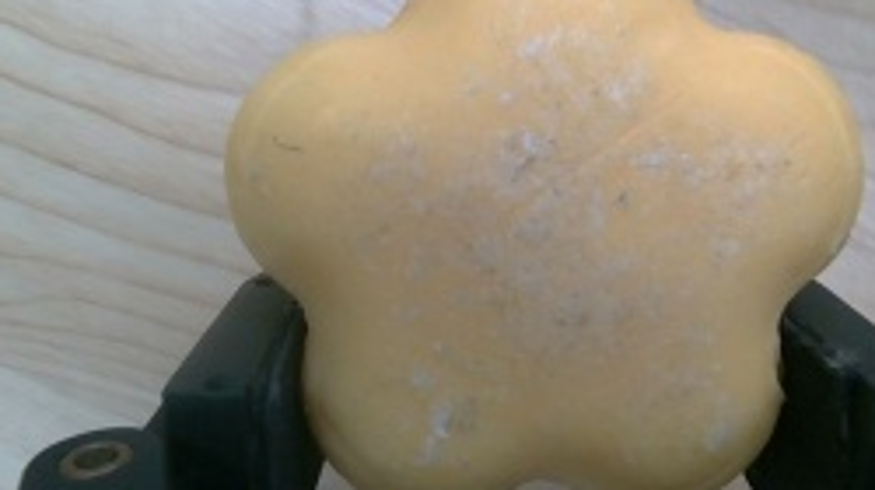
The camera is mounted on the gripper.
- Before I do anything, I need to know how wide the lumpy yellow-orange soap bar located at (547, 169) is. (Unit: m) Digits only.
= 0.061
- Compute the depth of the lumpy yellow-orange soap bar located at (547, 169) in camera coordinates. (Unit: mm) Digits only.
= 69
